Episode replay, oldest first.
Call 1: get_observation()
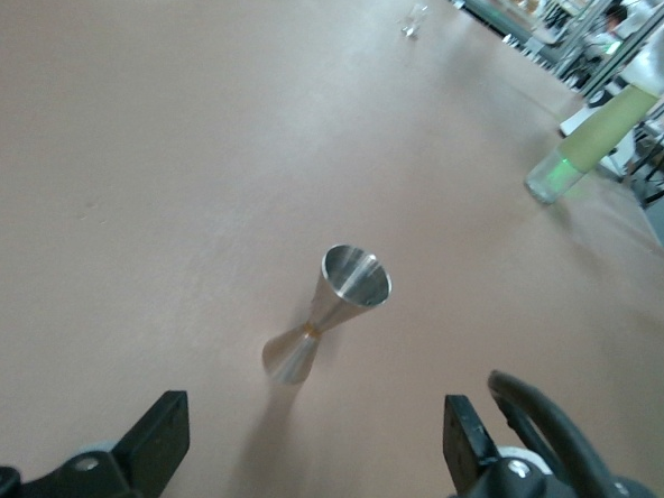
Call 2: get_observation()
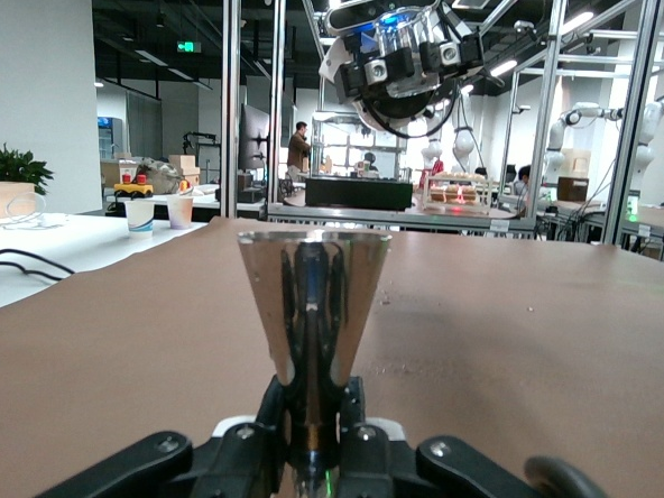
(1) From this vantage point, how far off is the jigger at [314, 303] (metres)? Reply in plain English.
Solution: The depth is 0.104 m.
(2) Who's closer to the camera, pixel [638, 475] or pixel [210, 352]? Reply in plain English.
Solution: Pixel [638, 475] is the nearer one.
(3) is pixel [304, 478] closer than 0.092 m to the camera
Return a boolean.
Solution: False
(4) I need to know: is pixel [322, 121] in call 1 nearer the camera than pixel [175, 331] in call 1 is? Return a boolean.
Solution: False
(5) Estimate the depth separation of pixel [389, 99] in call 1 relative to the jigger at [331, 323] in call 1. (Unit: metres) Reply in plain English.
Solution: Approximately 0.490 m.
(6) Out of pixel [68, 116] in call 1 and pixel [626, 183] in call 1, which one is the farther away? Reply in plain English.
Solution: The farther one is pixel [626, 183] in call 1.
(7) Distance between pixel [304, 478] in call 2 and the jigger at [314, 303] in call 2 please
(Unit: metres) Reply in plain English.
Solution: The distance is about 0.052 m.
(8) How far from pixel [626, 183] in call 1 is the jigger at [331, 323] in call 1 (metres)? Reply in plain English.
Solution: roughly 1.249 m
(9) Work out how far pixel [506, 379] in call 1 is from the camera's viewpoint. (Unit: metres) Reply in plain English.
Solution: Looks like 0.128 m.
